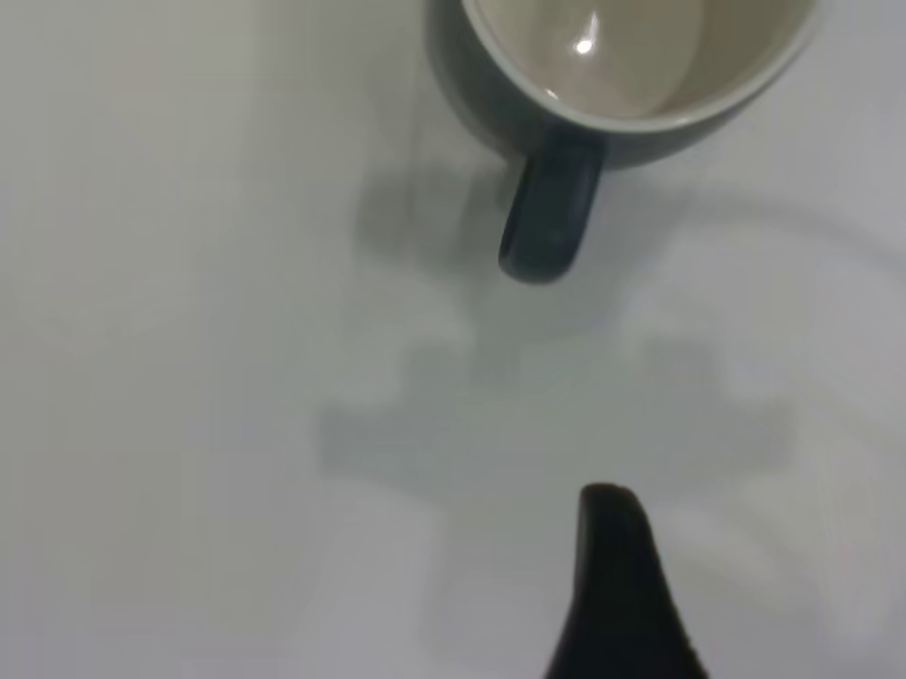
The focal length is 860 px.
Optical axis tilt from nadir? About 10°.
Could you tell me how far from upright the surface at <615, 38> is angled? About 77°.
